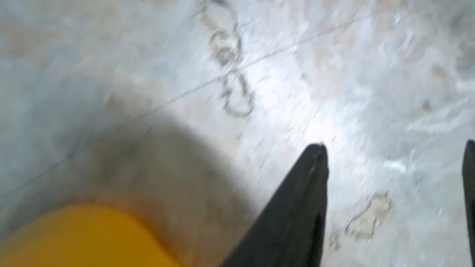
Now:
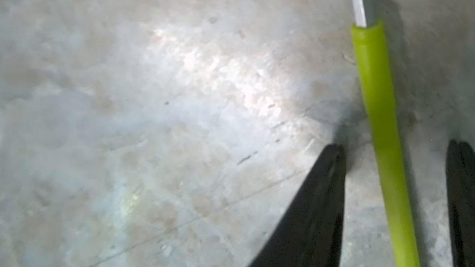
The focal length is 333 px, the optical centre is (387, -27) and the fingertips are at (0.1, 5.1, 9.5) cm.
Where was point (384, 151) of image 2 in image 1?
out of view
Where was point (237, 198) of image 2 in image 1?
out of view
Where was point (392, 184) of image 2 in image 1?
out of view
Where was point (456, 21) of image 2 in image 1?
out of view
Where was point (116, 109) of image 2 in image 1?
out of view
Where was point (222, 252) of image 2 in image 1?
[431, 26]
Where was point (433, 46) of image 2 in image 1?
out of view
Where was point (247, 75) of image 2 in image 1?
out of view
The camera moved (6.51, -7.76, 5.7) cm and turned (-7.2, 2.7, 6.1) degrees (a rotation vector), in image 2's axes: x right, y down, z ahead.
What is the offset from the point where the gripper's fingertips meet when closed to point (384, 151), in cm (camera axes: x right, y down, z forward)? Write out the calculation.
Match in image 1: out of view, so can't triangulate
Depth by eye ~ 9.1 cm
Right of the camera ~ -0.1 cm
Down from the camera ~ 4.5 cm
Offset = (right, down, depth) - fingertips = (-0.1, 4.5, 9.1) - (0.1, 5.1, 9.5) = (-0.2, -0.6, -0.4) cm
If I closed now, would that point be between the fingertips? yes
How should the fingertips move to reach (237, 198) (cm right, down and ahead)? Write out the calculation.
Match in image 1: out of view, so can't triangulate
Depth by eye ~ 9.7 cm
Right of the camera ~ -4.4 cm
Down from the camera ~ 6.1 cm
Offset = (right, down, depth) - fingertips = (-4.4, 6.1, 9.7) - (0.1, 5.1, 9.5) = (-4.5, 1.0, 0.2) cm
If I closed now, would that point be between the fingertips? maybe
